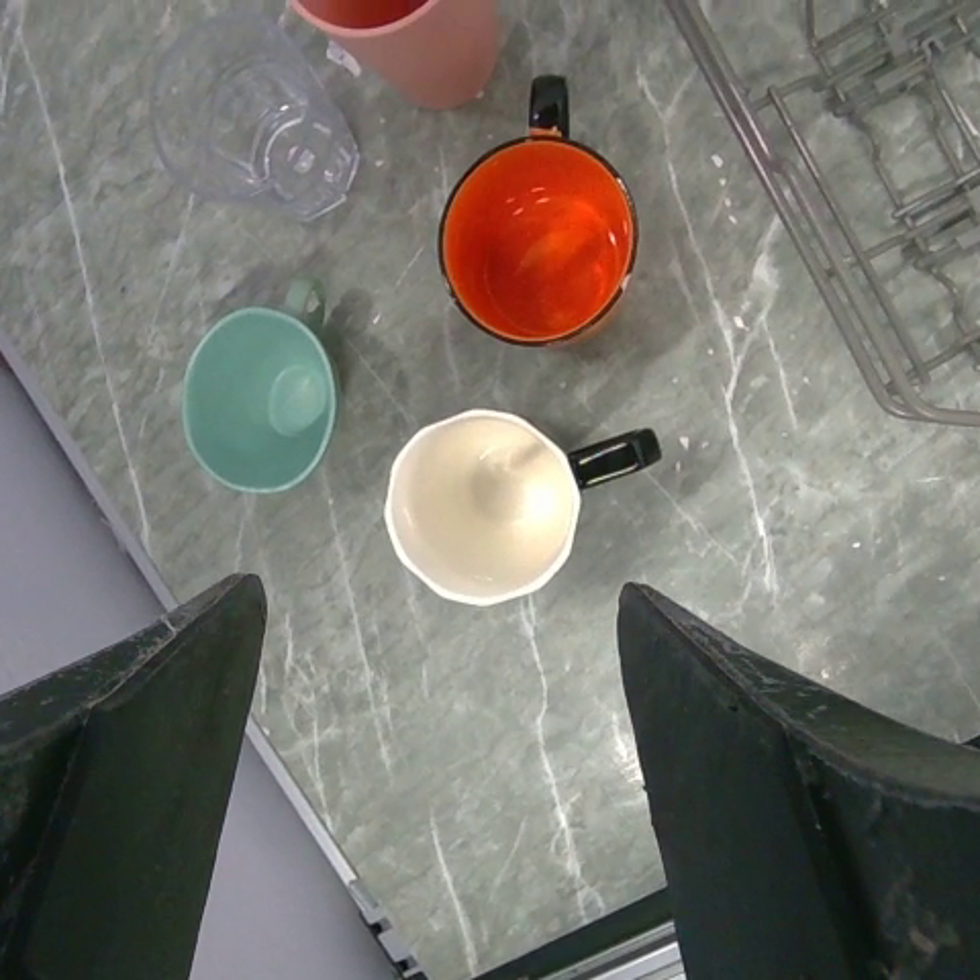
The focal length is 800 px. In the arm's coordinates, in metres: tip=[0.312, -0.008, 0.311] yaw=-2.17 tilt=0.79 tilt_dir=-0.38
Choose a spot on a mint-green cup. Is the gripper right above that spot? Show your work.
Mint-green cup: at (258, 378)
Where the gripper would land: (554, 491)
Offset right in the picture ≈ -0.178 m
Offset up in the picture ≈ 0.053 m
Picture right, in the arm's axes = (cos(yaw), sin(yaw)) = (cos(-2.17), sin(-2.17)) = (-0.564, -0.826)
Picture up, in the arm's axes = (-sin(yaw), cos(yaw)) = (0.826, -0.564)
Move = offset right * picture right + offset up * picture up = -0.178 * (-0.564, -0.826) + 0.053 * (0.826, -0.564) = (0.144, 0.117) m
Target = tip + move = (0.312, -0.008) + (0.144, 0.117) = (0.456, 0.109) m
Distance to move = sqrt(0.144^2 + 0.117^2) = 0.186 m
Lined up (within 0.02 m)? 0.186 >= 0.02, so no
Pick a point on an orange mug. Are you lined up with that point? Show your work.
Orange mug: at (540, 223)
Where the gripper would land: (554, 491)
Offset right in the picture ≈ -0.018 m
Offset up in the picture ≈ 0.132 m
Picture right, in the arm's axes = (cos(yaw), sin(yaw)) = (cos(-2.17), sin(-2.17)) = (-0.564, -0.826)
Picture up, in the arm's axes = (-sin(yaw), cos(yaw)) = (0.826, -0.564)
Move = offset right * picture right + offset up * picture up = -0.018 * (-0.564, -0.826) + 0.132 * (0.826, -0.564) = (0.119, -0.060) m
Target = tip + move = (0.312, -0.008) + (0.119, -0.060) = (0.431, -0.068) m
Distance to move = sqrt(0.119^2 + (-0.060)^2) = 0.133 m
Lined up (within 0.02 m)? 0.133 >= 0.02, so no
